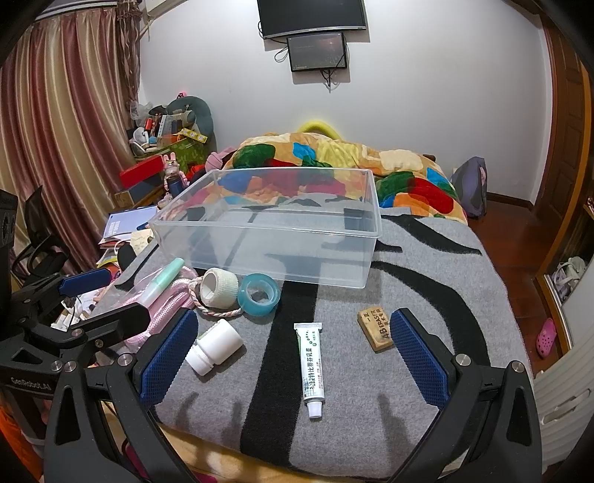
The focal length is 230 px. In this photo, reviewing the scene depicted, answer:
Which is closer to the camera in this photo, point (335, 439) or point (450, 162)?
point (335, 439)

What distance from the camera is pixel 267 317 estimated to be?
21.4cm

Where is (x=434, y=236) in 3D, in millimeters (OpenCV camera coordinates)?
(205, -15, 281)

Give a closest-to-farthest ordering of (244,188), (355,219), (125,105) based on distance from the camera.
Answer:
(355,219)
(244,188)
(125,105)

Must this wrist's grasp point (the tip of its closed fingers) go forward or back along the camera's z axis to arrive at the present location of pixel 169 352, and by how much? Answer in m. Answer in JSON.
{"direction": "back", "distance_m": 0.053}

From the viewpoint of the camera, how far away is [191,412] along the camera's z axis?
0.136 meters

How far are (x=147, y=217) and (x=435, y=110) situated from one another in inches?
76.34

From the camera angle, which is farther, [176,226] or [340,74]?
[340,74]

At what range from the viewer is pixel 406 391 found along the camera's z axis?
13.7 cm

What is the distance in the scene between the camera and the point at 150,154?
150.1 centimetres

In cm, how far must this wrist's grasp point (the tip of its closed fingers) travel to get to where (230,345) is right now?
7.9

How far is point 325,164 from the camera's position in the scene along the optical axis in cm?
84.0

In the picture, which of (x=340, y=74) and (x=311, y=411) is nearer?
(x=311, y=411)

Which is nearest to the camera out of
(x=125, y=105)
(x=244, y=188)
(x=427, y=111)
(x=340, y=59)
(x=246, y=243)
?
(x=246, y=243)

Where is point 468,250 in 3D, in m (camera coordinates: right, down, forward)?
(0.241, 0.005, 0.244)

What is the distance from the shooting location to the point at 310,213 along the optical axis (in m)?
0.356

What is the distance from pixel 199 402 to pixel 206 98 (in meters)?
2.074

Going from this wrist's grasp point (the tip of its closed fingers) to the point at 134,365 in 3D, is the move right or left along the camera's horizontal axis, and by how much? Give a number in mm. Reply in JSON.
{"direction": "left", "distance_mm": 58}

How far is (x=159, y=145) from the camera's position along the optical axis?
1460mm

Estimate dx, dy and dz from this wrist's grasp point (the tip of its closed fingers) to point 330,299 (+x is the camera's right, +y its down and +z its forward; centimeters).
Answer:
(3.8, 1.6, 9.4)

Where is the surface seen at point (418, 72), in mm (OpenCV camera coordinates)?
(900, -1234, 1081)

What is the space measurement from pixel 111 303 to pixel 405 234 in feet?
1.383

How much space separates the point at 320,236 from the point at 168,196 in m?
1.219

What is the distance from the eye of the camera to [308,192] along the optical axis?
13.47 inches

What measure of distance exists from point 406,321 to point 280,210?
0.303 meters

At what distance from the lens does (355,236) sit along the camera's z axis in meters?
0.187

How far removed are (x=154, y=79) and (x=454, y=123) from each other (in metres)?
2.627
